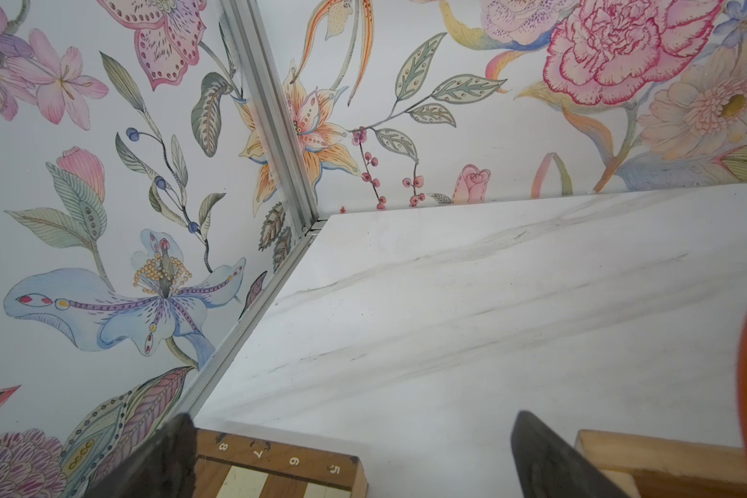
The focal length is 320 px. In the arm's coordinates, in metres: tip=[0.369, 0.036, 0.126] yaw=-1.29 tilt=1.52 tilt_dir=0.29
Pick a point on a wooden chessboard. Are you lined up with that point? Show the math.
Wooden chessboard: pixel (269, 497)
Going straight down, the gripper lands: below the picture
Gap right in the picture ≈ -0.065 m
Gap up in the picture ≈ 0.029 m
Picture right, in the arm's axes = (cos(yaw), sin(yaw)) = (cos(-1.29), sin(-1.29)) = (0.277, -0.961)
Picture up, in the arm's axes = (-sin(yaw), cos(yaw)) = (0.961, 0.277)
Move = gap right · picture right + gap up · picture up = -0.065 · (0.277, -0.961) + 0.029 · (0.961, 0.277) = (0.010, 0.070) m
New position = tip + move = (0.369, 0.036) + (0.010, 0.070) = (0.379, 0.106) m
Distance to move = √(0.010² + 0.070²) = 0.071 m
Lined up (within 0.02 m)? 0.071 ≥ 0.02, so no
